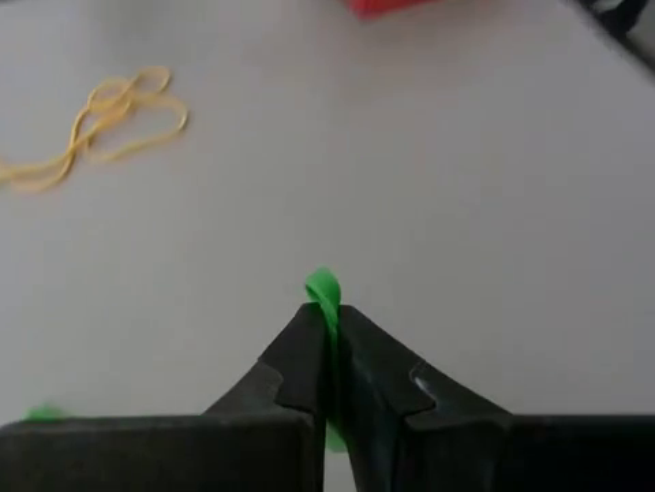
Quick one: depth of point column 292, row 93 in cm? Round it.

30 cm.

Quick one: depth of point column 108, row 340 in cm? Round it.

20 cm.

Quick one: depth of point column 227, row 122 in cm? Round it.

28 cm.

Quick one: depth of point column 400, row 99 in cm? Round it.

29 cm.

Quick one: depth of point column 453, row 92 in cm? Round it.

30 cm.

